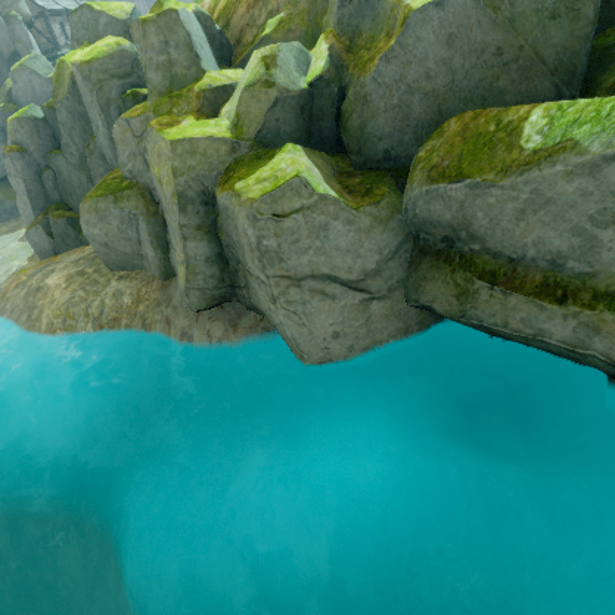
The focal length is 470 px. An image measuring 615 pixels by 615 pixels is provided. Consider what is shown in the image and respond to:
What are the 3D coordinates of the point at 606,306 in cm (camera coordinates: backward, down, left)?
(-786, 2, -449)

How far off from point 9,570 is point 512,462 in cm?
1604

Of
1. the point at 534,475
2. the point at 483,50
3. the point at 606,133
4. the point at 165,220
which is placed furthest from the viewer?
the point at 165,220

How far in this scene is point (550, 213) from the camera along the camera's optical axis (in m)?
8.03

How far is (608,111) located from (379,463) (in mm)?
6635

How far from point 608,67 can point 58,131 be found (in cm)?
1919

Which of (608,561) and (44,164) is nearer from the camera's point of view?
(608,561)

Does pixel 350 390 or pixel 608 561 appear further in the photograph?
pixel 350 390

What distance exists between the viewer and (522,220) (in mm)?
8359

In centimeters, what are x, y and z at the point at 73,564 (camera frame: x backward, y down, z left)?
(-1379, 826, 754)

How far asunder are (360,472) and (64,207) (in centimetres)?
1782

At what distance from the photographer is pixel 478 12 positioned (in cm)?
951

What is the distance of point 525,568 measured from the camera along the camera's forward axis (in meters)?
8.67

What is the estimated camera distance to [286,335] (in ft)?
34.6

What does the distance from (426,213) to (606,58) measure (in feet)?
15.2

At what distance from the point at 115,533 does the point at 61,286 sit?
880 centimetres

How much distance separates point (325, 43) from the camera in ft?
37.7

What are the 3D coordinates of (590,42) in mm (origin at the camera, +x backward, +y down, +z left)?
(-9286, -4569, -4830)

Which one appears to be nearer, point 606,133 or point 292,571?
point 606,133

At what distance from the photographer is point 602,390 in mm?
9611

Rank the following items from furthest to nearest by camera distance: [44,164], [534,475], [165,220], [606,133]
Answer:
[44,164], [165,220], [534,475], [606,133]

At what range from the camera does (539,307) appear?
27.7 feet

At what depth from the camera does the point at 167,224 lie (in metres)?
13.7
